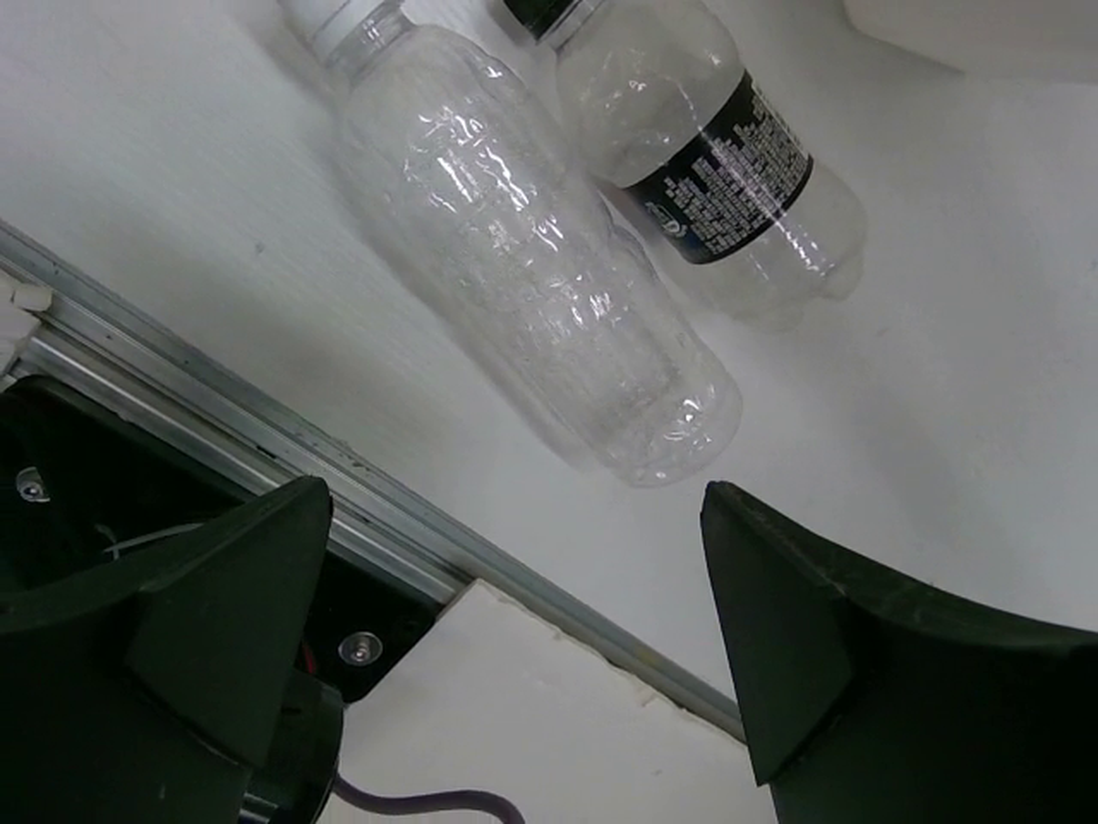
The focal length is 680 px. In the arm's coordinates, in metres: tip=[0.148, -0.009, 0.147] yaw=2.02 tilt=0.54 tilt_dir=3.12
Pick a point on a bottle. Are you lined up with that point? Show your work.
Bottle: pixel (467, 181)
Going straight down, the gripper lands at: (434, 326)
Error right in the picture ~ 0.007 m
Error up in the picture ~ 0.060 m
Picture right, in the arm's axes = (cos(yaw), sin(yaw)) = (cos(2.02), sin(2.02)) = (-0.434, 0.901)
Picture up, in the arm's axes = (-sin(yaw), cos(yaw)) = (-0.901, -0.434)
Move = error right * picture right + error up * picture up = 0.007 * (-0.434, 0.901) + 0.060 * (-0.901, -0.434) = (-0.057, -0.020) m
Target = tip + move = (0.148, -0.009) + (-0.057, -0.020) = (0.091, -0.029) m
Distance to move = sqrt((-0.057)**2 + (-0.020)**2) = 0.060 m
Lined up (within 0.02 m)? 0.060 >= 0.02, so no
